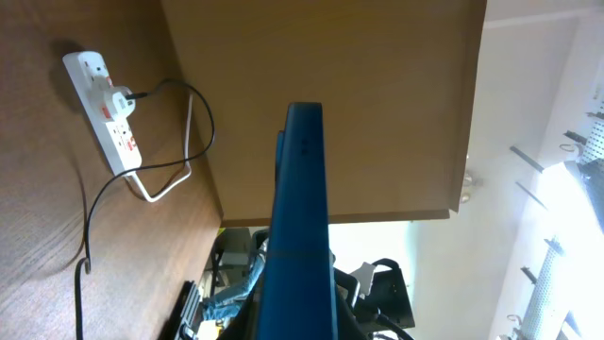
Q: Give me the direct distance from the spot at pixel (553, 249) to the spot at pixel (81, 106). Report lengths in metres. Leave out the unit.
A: 3.24
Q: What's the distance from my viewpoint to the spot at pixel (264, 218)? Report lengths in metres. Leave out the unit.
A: 1.08
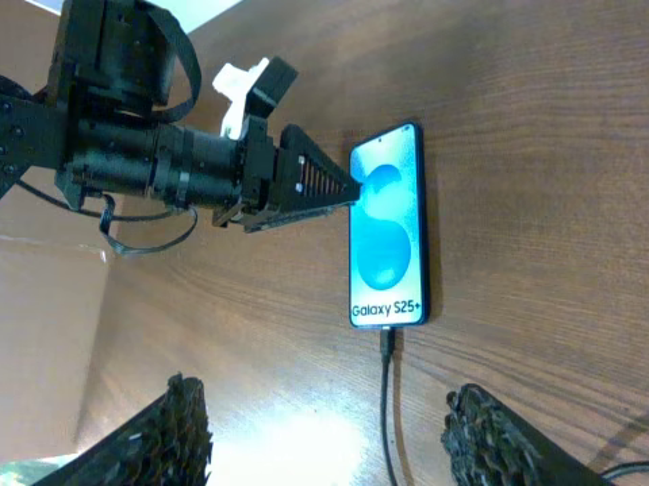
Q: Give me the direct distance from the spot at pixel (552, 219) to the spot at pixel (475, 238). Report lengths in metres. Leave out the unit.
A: 0.05
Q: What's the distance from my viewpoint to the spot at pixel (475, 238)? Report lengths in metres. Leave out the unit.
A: 0.30
